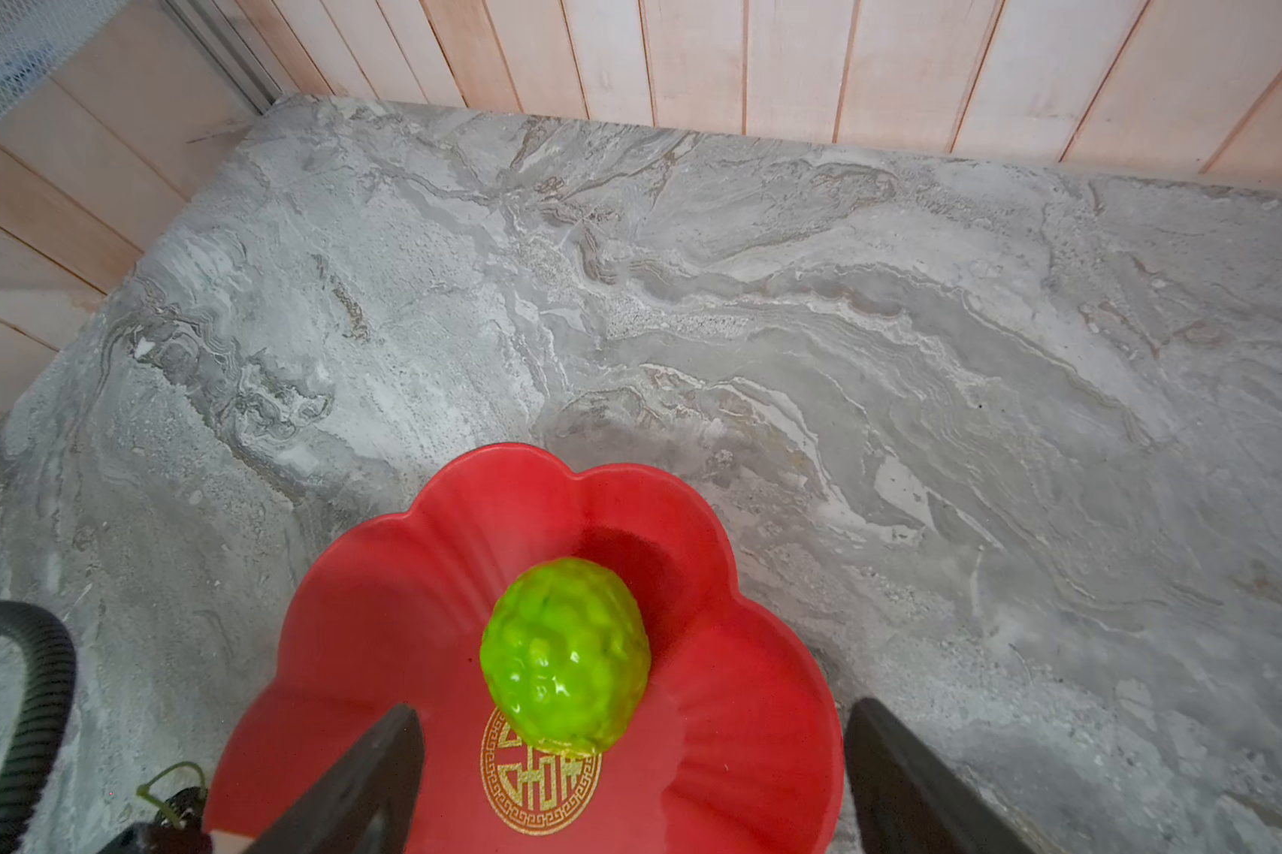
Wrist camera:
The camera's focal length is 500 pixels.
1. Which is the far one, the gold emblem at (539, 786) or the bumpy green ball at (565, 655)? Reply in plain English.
That's the gold emblem.
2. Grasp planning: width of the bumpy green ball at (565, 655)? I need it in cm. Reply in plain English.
My estimate is 6.5 cm.
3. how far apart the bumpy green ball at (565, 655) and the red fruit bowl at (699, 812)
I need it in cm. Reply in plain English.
roughly 9.1 cm
